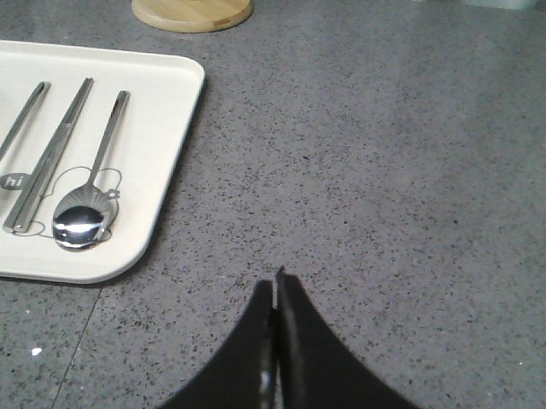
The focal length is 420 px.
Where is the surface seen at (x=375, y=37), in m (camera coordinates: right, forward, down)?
(0.128, 0.512, -0.190)

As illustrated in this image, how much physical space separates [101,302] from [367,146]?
0.24 metres

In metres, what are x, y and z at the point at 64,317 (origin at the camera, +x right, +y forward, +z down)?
(-0.121, 0.250, 0.072)

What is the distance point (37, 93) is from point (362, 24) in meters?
0.38

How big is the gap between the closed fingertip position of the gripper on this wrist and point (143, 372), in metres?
0.15

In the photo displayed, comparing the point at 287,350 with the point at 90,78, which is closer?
the point at 287,350

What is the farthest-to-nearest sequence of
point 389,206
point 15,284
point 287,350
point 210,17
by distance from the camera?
point 210,17
point 389,206
point 15,284
point 287,350

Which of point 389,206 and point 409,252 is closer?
point 409,252

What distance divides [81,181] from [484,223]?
30.6 cm

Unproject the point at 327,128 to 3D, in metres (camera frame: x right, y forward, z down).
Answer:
(0.053, 0.387, -0.061)

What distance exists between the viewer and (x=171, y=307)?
257 millimetres

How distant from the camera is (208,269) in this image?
0.28 meters

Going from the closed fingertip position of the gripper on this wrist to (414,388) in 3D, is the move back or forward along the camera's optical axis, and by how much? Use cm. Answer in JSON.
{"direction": "forward", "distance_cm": 11.6}

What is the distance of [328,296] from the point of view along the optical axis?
268 mm

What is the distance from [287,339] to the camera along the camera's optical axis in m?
0.08

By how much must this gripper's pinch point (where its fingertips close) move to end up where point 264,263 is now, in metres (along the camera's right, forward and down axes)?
(-0.007, 0.165, 0.015)

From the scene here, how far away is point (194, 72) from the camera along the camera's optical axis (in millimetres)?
423

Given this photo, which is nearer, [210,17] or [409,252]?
[409,252]

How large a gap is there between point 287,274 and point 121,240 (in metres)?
0.11

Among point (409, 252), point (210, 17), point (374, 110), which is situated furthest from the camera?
point (210, 17)

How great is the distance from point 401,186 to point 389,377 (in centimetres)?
15.5

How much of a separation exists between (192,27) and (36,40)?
0.555 ft

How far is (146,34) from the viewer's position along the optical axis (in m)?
0.49

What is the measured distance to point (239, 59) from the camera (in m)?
0.46

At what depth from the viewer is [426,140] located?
1.253 feet

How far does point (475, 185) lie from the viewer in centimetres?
34.5

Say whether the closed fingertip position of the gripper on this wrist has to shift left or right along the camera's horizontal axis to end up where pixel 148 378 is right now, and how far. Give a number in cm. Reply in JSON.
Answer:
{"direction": "left", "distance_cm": 6.9}
